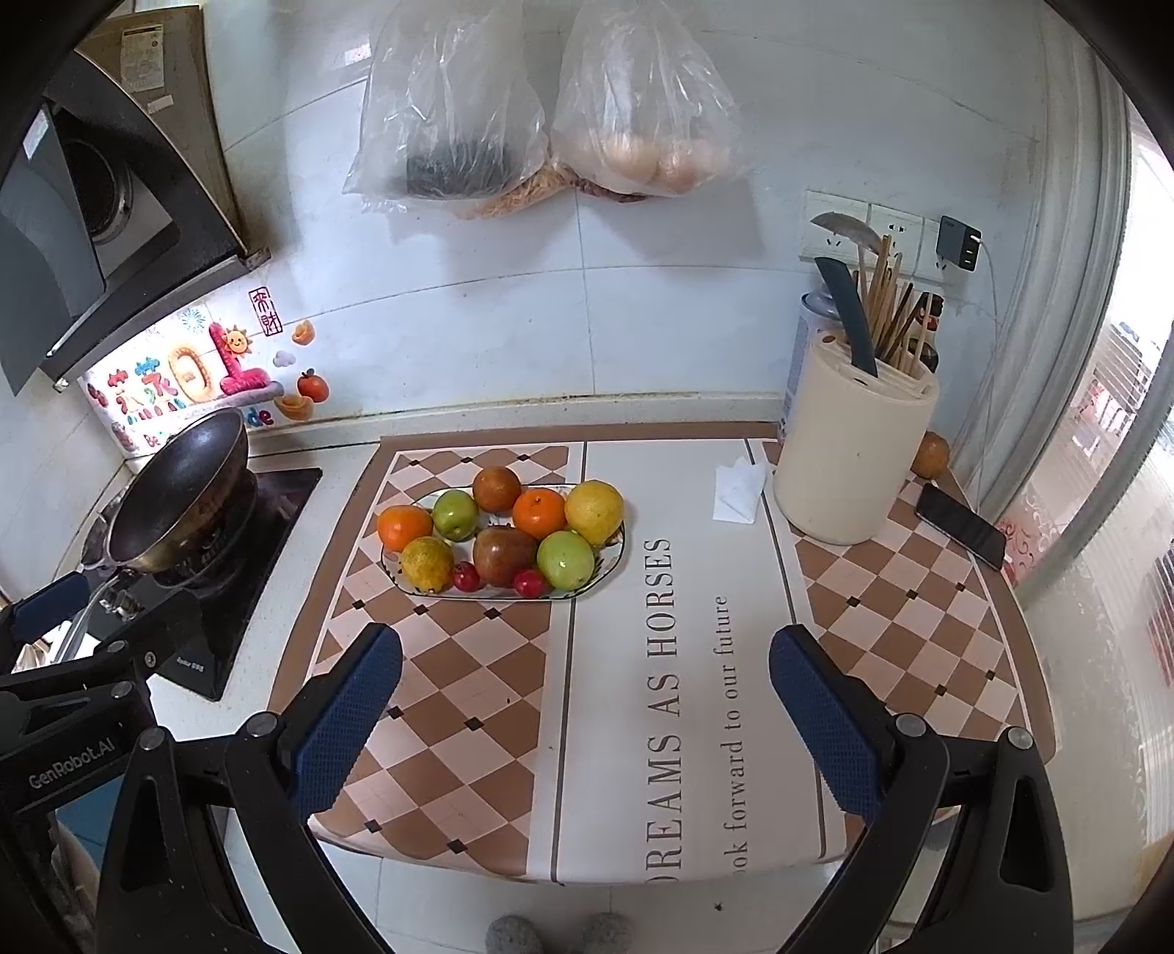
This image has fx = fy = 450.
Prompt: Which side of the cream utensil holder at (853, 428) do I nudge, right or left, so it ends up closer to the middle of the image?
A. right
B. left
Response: A.

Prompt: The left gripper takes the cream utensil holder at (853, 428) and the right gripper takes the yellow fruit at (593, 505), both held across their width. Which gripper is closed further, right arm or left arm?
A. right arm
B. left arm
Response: A.

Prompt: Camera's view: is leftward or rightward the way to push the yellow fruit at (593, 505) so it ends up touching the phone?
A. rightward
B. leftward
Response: A.

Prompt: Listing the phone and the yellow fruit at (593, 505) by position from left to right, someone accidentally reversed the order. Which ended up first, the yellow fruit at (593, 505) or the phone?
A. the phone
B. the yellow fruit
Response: A.

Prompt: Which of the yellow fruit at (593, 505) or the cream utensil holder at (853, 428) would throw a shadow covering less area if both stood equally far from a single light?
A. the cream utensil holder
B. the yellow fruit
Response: B.

